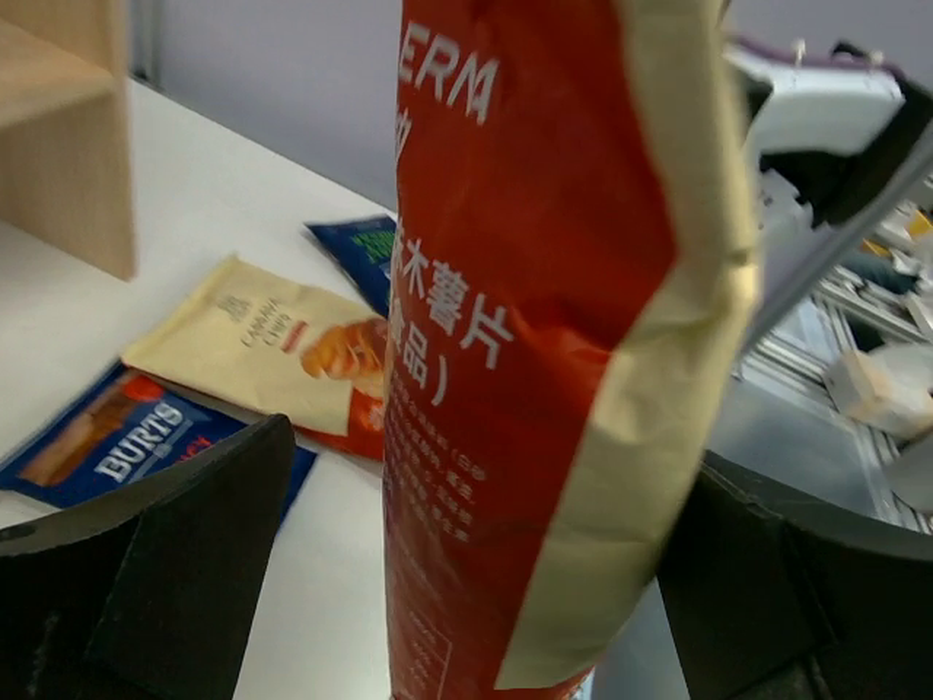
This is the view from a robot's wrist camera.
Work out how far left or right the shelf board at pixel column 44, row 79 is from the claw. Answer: 0.298 m to the left
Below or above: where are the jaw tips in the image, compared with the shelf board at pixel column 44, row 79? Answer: below
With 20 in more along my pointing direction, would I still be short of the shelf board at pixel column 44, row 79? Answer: no
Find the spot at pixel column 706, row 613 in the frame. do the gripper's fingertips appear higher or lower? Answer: higher
